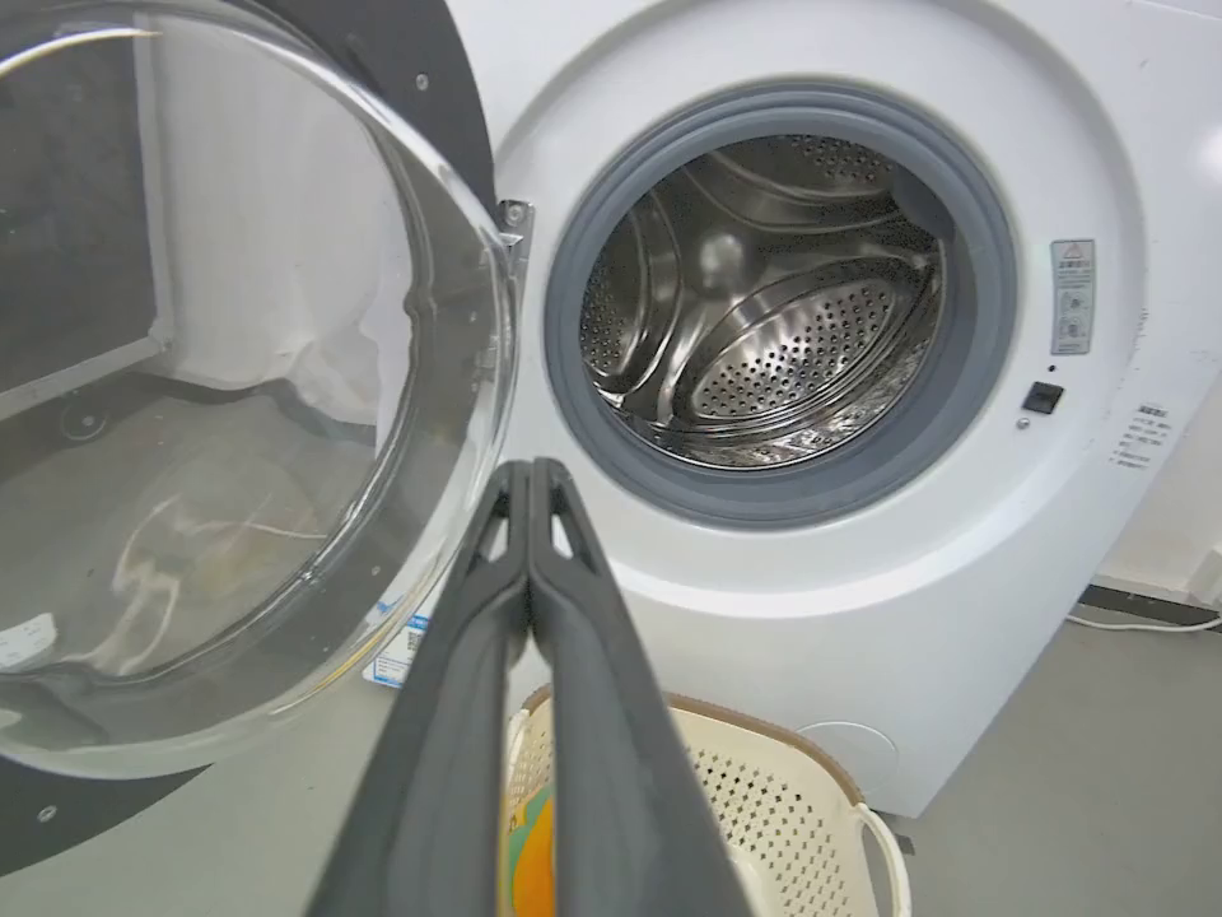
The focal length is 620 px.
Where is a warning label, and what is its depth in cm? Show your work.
Location: (1073, 250)
Edge pixels: (1072, 354), (1074, 240)
Span in the image = √((1074 − 1072)² + (354 − 240)²) = 114 px
Actual span ≈ 7.9 cm
Depth = focal length × actual span ÷ span in the image = 620 × 7.9 ÷ 114 = 43.0 cm
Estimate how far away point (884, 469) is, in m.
0.489
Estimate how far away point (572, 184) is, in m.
0.445
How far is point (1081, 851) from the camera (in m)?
0.641
